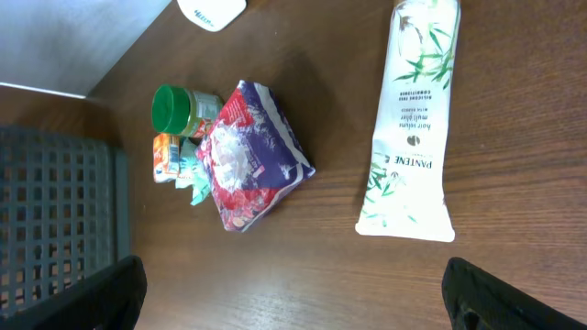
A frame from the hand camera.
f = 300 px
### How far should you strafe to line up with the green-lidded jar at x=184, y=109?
Roughly 14.2 cm left.

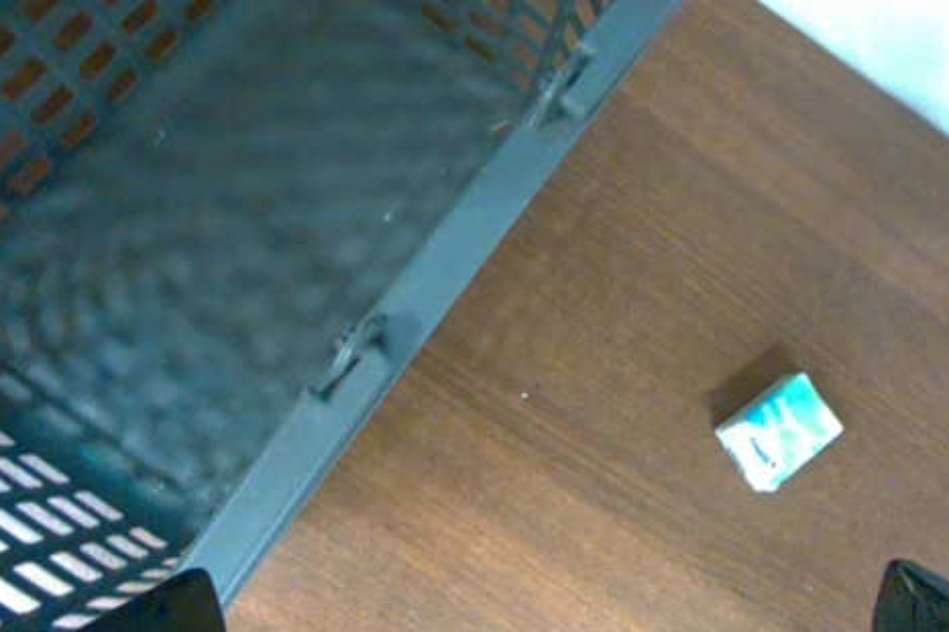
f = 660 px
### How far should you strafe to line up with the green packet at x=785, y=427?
Roughly 16.0 cm right.

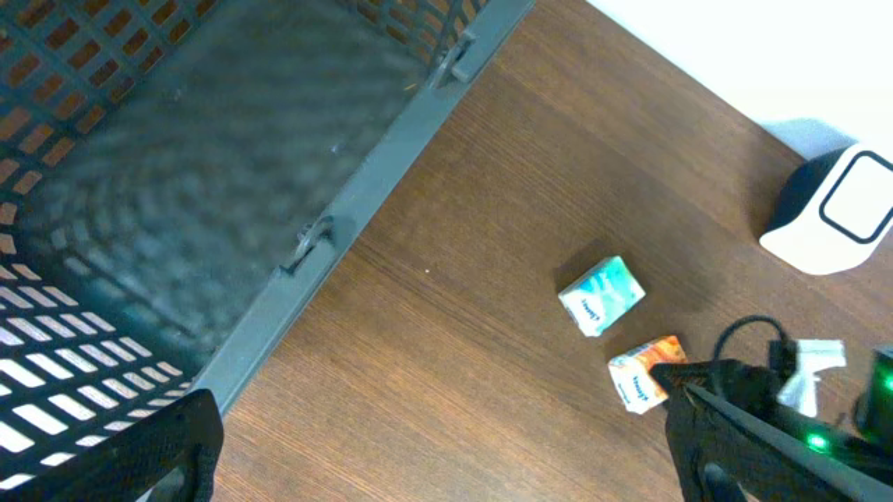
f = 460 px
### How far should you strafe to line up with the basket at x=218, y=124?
Roughly 21.7 cm left.

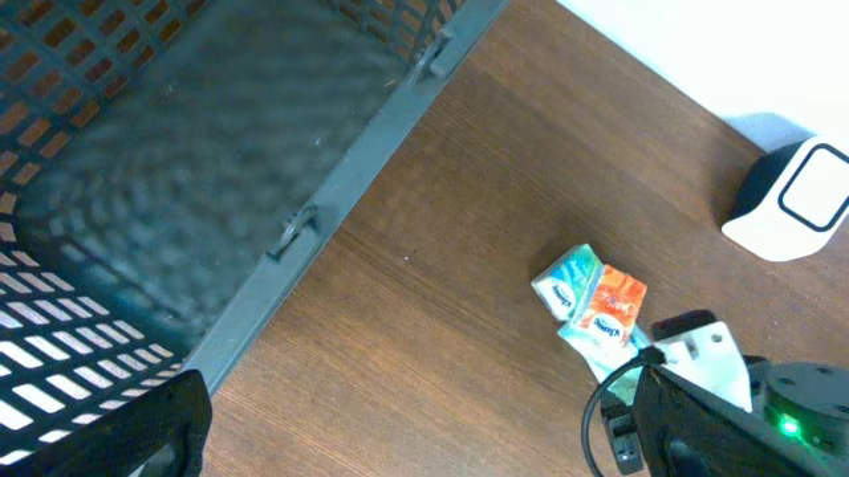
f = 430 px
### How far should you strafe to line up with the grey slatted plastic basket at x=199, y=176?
Roughly 21.9 cm left.

